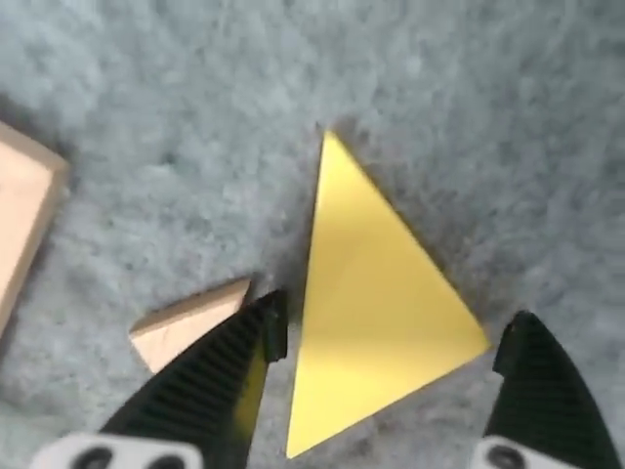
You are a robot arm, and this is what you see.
the small plain wooden triangle @ (189,323) depth value: 115 mm
the flat yellow triangle @ (376,303) depth value: 111 mm
the spot at pixel (428,22) depth value: 92 mm
